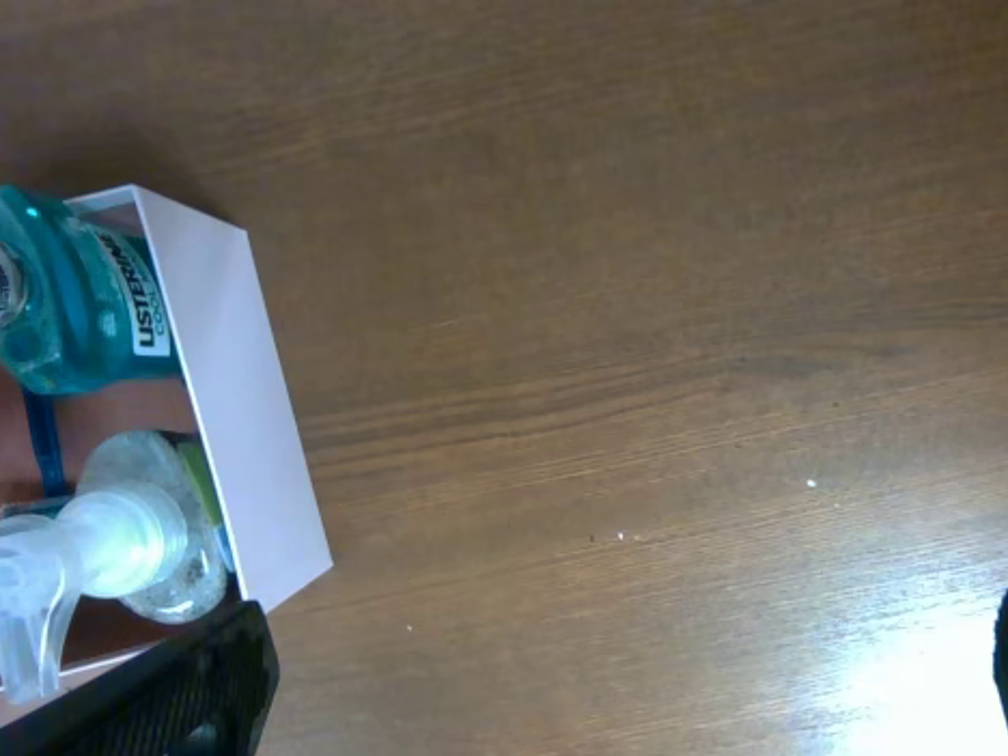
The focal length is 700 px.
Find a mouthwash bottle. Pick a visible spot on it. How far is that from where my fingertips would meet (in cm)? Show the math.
Where the fingertips would meet: at (606, 642), depth ≈ 9.5 cm
Mouthwash bottle: at (42, 281), depth ≈ 24.5 cm
Forward = object depth − fingertip depth = 24.5 − 9.5 = 15.0 cm
Right of the fingertips ≈ -20.0 cm
Down from the fingertips ≈ -7.2 cm
Straight-line distance = √(forward² + right² + down²) = √(15.0² + (-20.0)² + (-7.2)²) = 26.0 cm
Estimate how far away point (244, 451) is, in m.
0.319
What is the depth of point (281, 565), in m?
0.325
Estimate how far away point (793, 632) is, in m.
0.388
